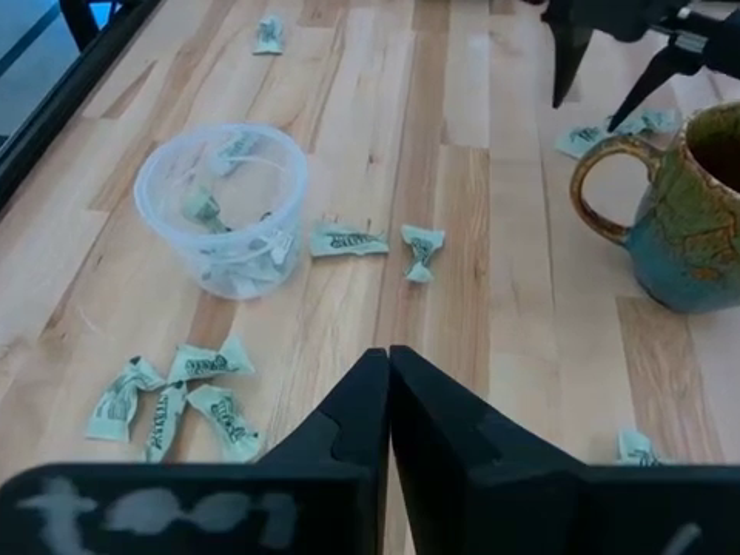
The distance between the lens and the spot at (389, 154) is 44.0 centimetres.
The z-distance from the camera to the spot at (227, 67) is 52.0 centimetres.
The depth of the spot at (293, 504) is 3.5 centimetres.
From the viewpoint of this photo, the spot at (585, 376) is 32.1 centimetres away.
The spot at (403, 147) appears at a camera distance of 44.6 centimetres.
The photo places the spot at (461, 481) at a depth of 6.2 centimetres.
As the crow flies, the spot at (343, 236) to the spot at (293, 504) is 34.7 centimetres.
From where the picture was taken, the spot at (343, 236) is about 37.8 centimetres away.
